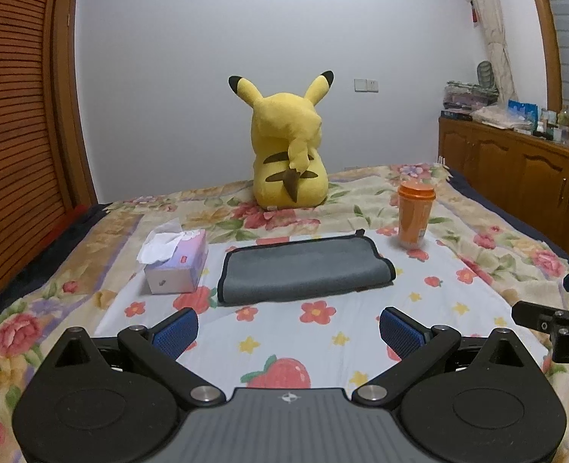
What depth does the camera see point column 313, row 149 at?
Around 87.4 cm
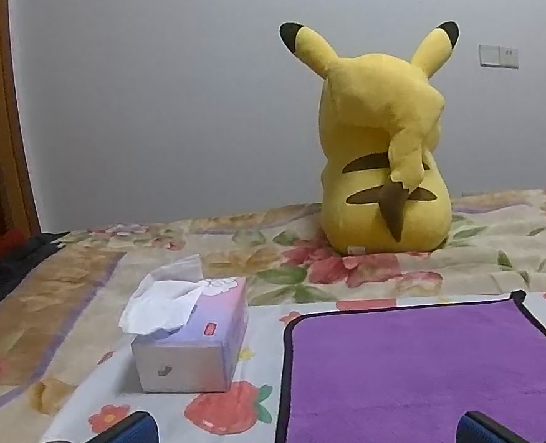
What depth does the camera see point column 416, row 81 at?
Around 72.1 cm
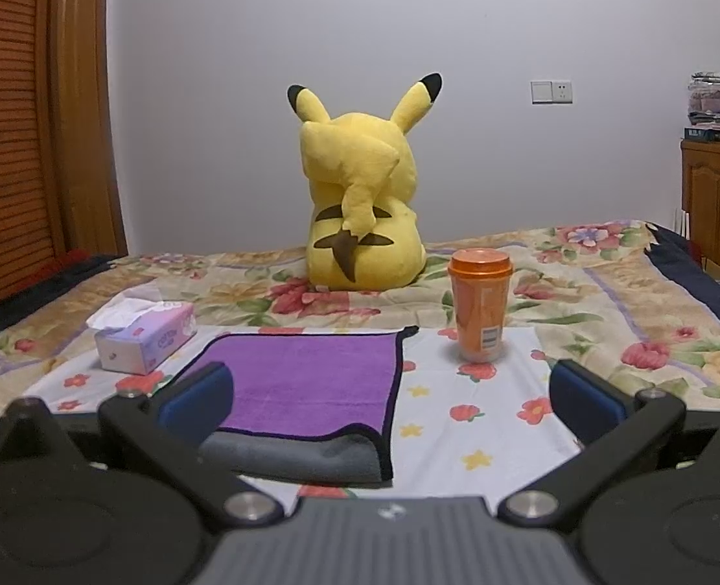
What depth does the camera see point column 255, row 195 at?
Around 199.0 cm
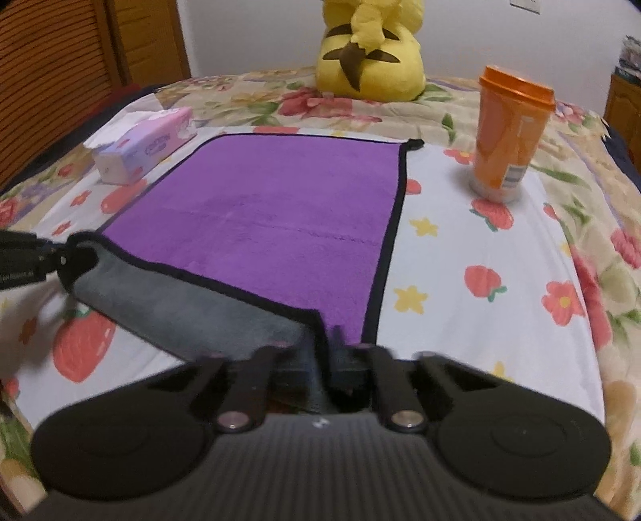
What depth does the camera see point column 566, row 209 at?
Around 27.9 cm
